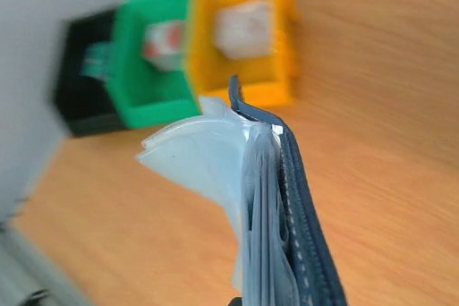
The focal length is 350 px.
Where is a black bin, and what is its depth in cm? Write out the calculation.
Position in the image: (81, 101)
Opposite edges: (81, 18), (91, 134)
Size in pixels = sqrt((91 - 81)^2 + (134 - 18)^2) = 116 px
Actual size: about 18.5 cm
Depth = focal length * actual size / size in pixels = 350 * 18.5 / 116 = 55.8 cm
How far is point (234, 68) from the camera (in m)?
0.499
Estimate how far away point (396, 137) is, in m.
0.398
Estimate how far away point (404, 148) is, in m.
0.392
